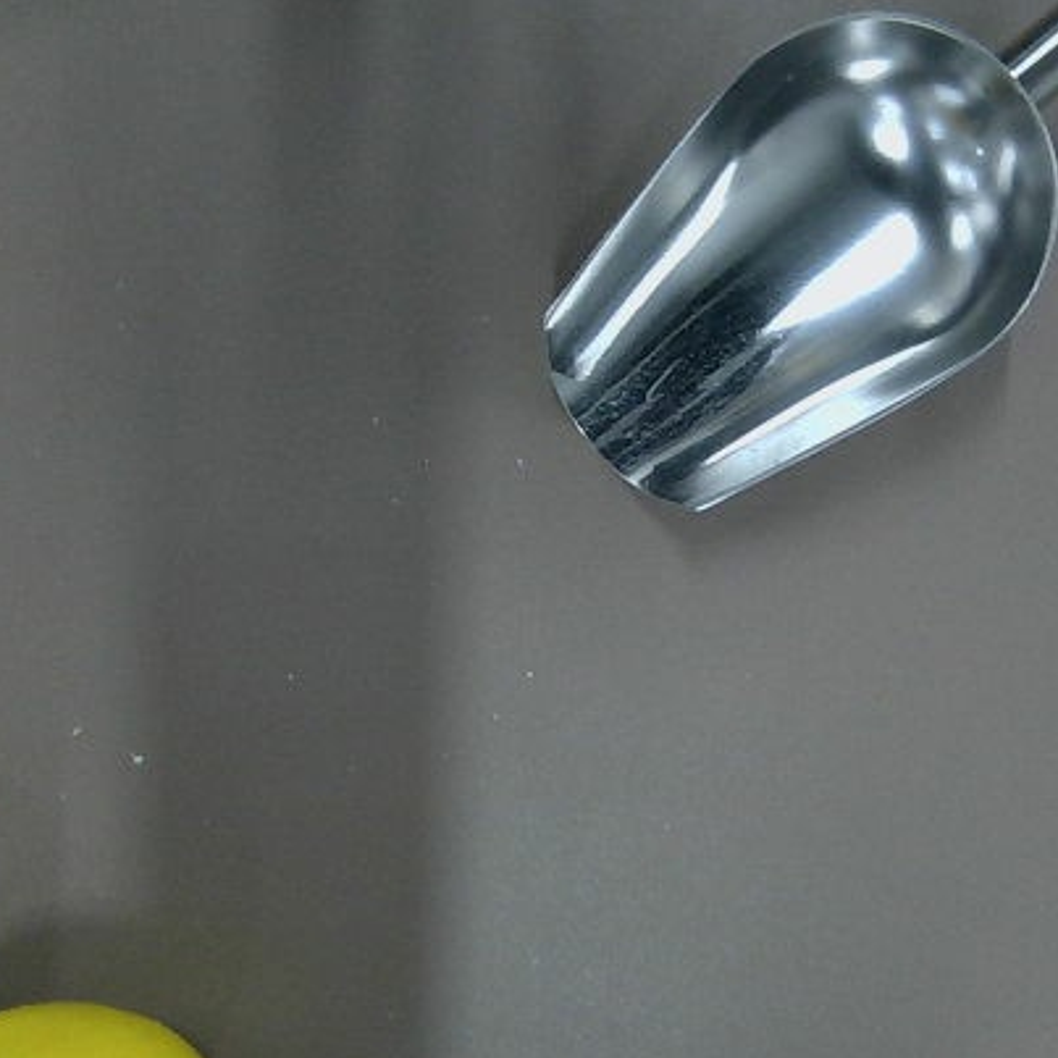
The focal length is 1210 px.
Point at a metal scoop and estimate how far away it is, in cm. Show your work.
Location: (844, 234)
Opposite edges: (783, 46), (1047, 254)
Apparent span = sqrt((1047 - 783)^2 + (254 - 46)^2) = 336 px
Physical span: about 8.8 cm
Depth = focal length * physical span / apparent span = 1210 * 8.8 / 336 = 31.7 cm
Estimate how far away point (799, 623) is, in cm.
36.3
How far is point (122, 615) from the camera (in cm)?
35.8
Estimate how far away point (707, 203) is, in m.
0.33
